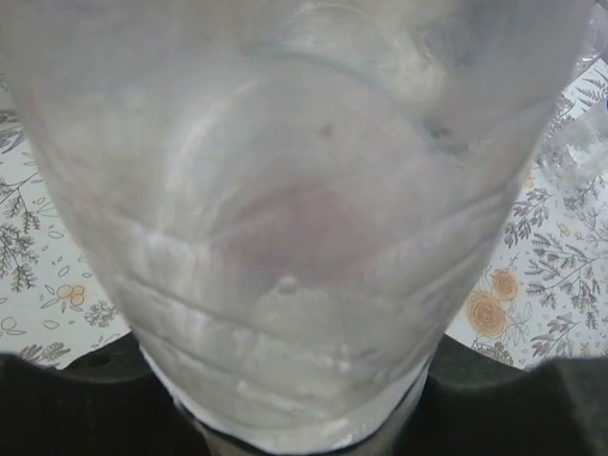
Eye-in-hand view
distance from the surface at (481, 295) to the surface at (595, 147) is roughly 21 cm
Looking through the camera, the surface at (481, 295) is about 43 cm away.
Of the surface at (94, 317) and the surface at (541, 351), the more distant from the viewpoint is the surface at (541, 351).
The z-distance from the camera to the surface at (546, 317) is 44 cm.
Along the camera's viewing axis, the surface at (536, 227) is 49 cm out.
The image puts the surface at (531, 453) at a depth of 4 cm.
The camera sees the surface at (595, 147) at a depth of 49 cm.
